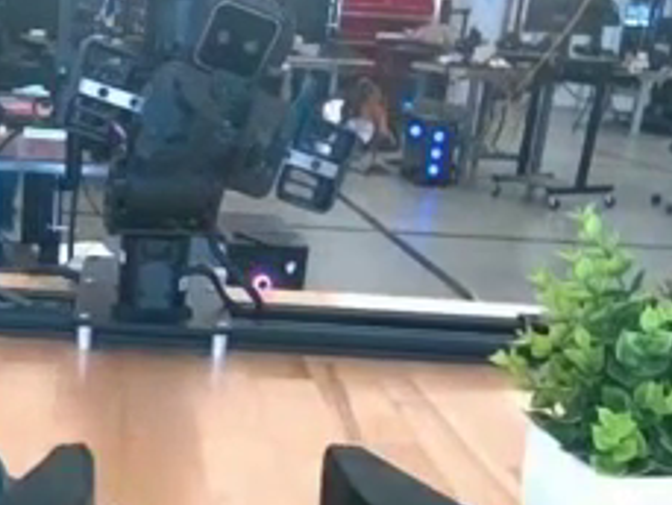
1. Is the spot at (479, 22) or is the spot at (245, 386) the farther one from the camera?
the spot at (479, 22)
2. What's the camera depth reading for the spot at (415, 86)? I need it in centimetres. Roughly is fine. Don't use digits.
four hundred twenty-six centimetres
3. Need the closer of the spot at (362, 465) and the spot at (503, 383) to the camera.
the spot at (362, 465)
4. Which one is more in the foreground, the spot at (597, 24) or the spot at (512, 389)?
the spot at (512, 389)
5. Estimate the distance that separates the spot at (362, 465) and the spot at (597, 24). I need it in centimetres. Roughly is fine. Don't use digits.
four hundred forty-two centimetres
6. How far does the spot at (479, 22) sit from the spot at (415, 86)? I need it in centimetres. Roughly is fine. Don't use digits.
thirty-five centimetres
